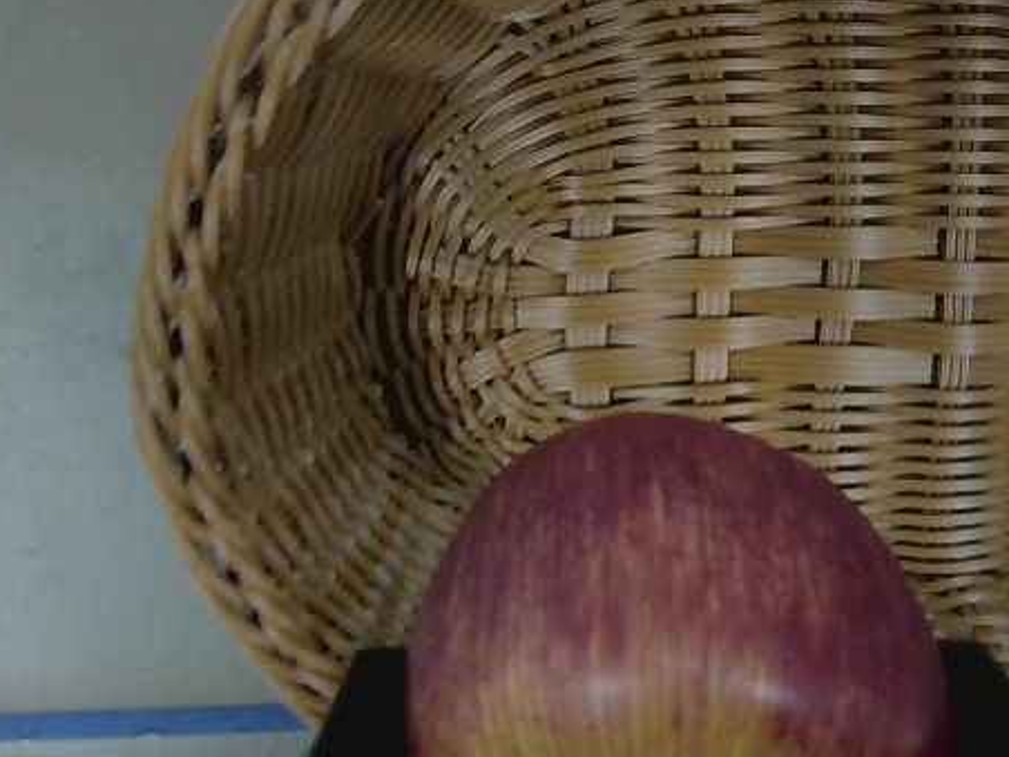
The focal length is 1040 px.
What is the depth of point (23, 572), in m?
0.293
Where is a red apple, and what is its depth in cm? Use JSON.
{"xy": [675, 646], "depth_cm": 12.0}
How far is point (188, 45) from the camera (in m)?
0.259
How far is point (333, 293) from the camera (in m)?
0.260
